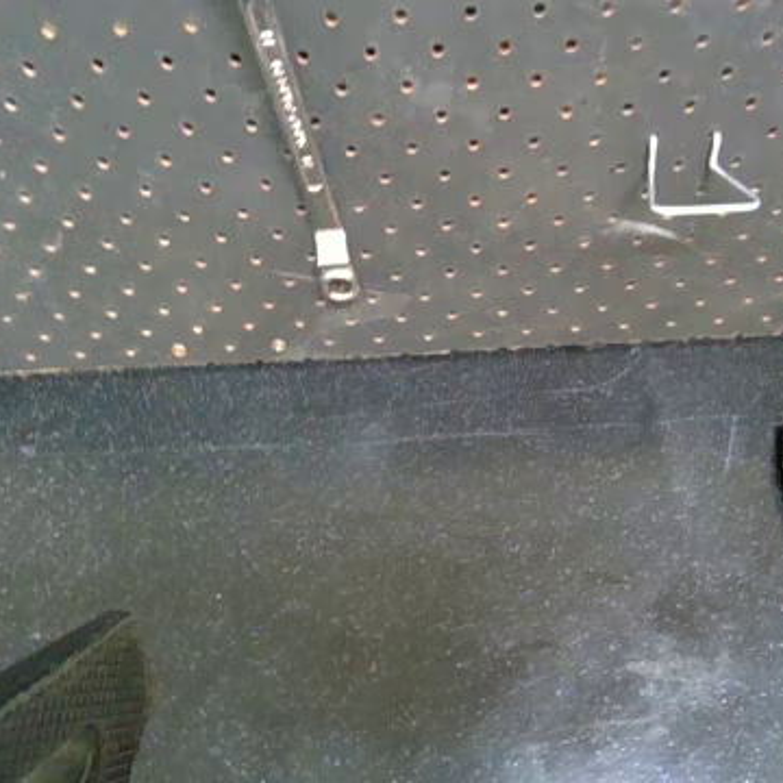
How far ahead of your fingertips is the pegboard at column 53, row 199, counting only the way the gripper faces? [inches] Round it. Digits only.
9
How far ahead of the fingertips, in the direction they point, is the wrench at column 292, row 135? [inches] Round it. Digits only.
9
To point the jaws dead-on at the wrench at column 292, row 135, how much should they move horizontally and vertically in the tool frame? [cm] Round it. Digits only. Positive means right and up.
-9, 4
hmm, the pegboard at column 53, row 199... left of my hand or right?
left
